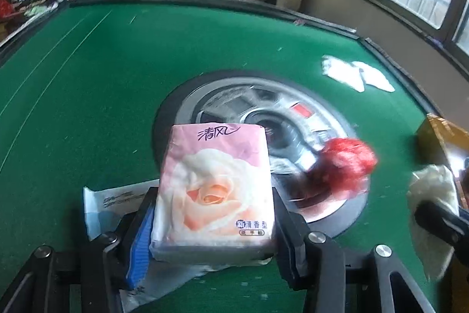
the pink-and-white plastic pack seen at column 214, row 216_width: 53 millimetres
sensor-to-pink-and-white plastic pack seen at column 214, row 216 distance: 97 millimetres
